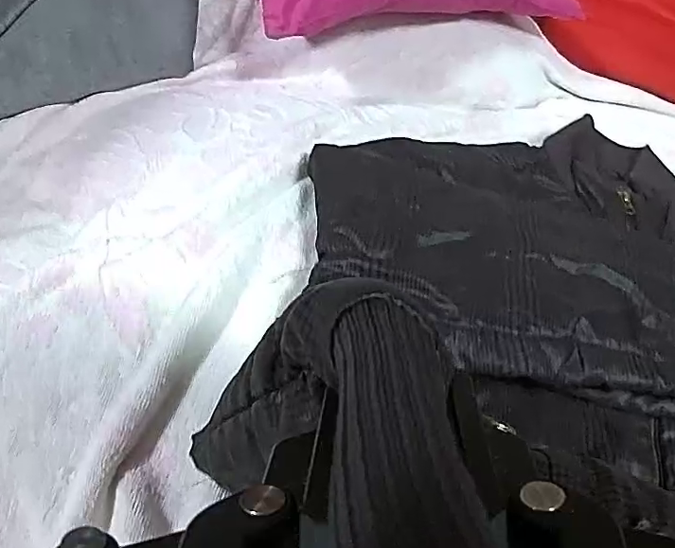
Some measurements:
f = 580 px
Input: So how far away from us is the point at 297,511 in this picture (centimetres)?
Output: 8.2
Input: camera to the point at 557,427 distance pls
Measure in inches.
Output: 12.4
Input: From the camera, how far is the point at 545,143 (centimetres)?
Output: 51.4
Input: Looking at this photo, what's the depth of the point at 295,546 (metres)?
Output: 0.078
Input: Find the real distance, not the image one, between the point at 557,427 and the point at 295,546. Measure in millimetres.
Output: 276
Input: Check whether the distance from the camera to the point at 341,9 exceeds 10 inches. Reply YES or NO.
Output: YES
